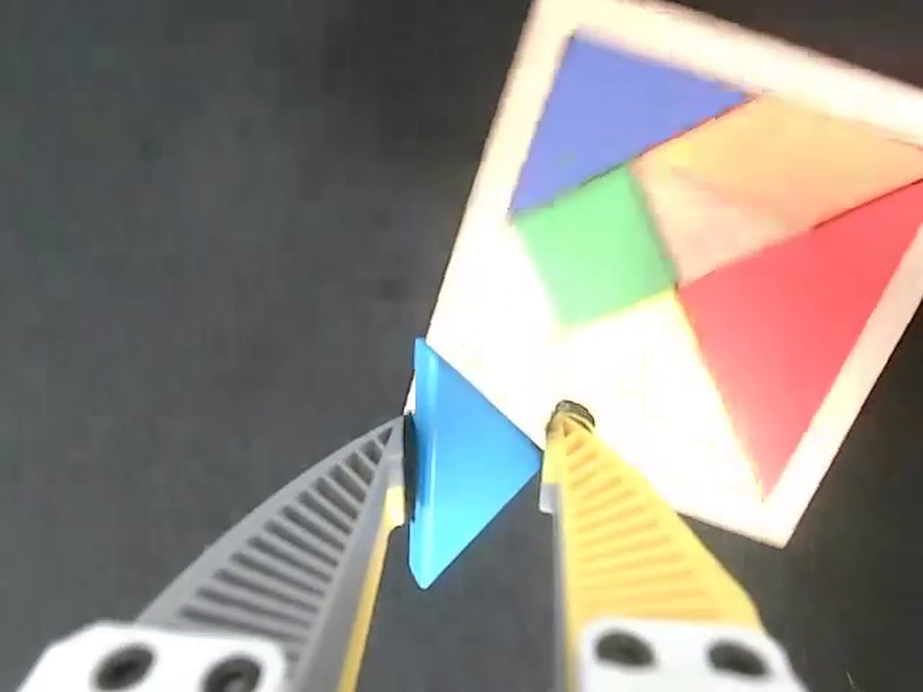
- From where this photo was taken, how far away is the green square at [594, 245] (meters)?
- 0.177 meters.
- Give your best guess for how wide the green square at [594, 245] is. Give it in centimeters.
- Just about 3.2 centimeters.
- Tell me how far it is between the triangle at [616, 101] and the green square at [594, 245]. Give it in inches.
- It comes to 1.4 inches.
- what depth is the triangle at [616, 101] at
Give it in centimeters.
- That's 16.5 centimeters.
